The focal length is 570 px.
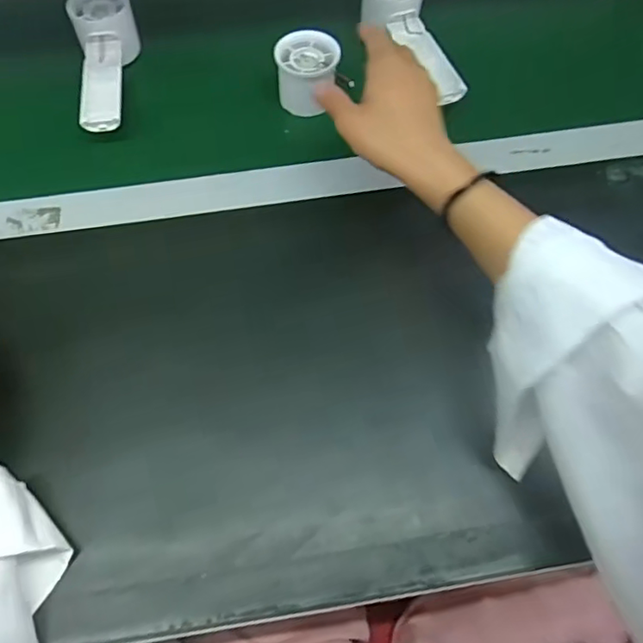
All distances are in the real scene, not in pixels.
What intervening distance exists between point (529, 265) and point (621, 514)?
5.63 inches

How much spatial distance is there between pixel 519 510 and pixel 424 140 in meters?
0.255

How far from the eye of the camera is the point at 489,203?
1.179ft

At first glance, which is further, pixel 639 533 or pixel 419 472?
pixel 419 472

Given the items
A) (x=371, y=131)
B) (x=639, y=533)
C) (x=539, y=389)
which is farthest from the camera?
(x=371, y=131)

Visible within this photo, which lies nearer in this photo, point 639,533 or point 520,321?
point 639,533

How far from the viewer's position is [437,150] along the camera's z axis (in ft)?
1.238

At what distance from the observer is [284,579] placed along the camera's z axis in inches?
14.18

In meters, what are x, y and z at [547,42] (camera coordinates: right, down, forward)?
(0.318, -0.396, 0.813)

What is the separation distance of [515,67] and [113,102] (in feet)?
2.132

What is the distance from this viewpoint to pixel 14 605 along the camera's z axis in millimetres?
324

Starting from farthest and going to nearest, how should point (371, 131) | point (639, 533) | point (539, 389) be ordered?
point (371, 131) → point (539, 389) → point (639, 533)

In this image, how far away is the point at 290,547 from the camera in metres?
0.366

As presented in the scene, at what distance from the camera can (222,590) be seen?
357 mm

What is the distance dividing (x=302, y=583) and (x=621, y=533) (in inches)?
7.18

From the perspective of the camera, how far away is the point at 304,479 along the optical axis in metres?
0.390

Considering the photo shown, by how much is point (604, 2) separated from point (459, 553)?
2.253 feet

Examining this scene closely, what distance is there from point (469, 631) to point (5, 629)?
386 mm

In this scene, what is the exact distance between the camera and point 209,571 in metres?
0.362

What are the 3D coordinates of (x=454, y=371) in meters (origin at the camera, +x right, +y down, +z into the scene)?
(0.099, 0.037, 0.440)

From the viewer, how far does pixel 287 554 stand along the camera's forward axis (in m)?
0.365

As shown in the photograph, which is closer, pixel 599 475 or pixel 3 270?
pixel 599 475

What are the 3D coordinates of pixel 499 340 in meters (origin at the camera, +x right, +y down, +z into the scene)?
(0.111, 0.011, 0.368)
